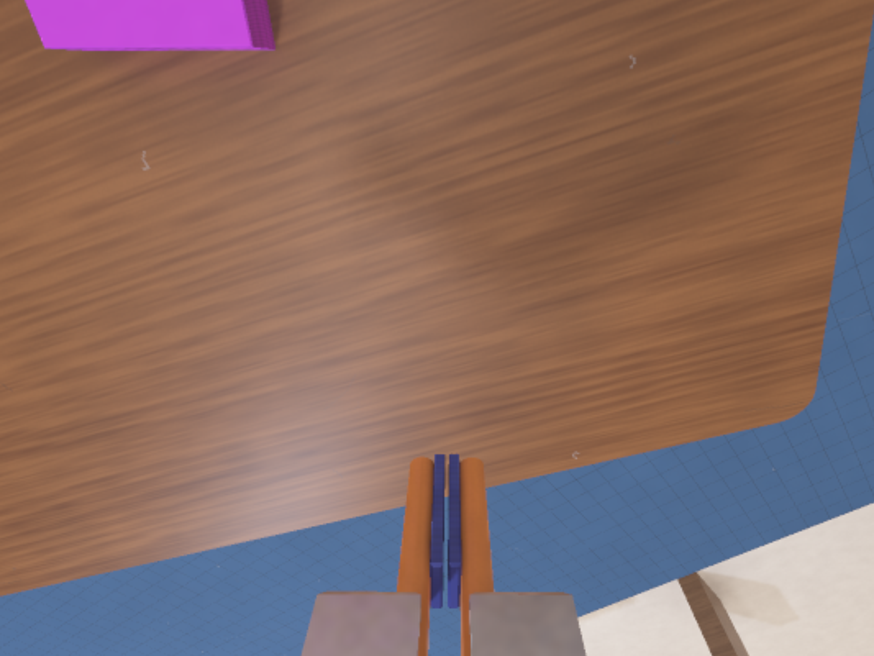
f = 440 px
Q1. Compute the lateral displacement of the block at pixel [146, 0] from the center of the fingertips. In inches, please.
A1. 2.6 in to the left

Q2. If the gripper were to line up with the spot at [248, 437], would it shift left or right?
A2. left

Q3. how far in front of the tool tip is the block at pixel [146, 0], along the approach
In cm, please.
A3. about 5.6 cm

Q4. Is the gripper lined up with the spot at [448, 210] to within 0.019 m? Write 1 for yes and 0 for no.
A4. 0

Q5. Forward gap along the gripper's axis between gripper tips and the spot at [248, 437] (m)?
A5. about 0.074 m

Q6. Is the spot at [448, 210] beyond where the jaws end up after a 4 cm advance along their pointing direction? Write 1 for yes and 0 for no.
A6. 1

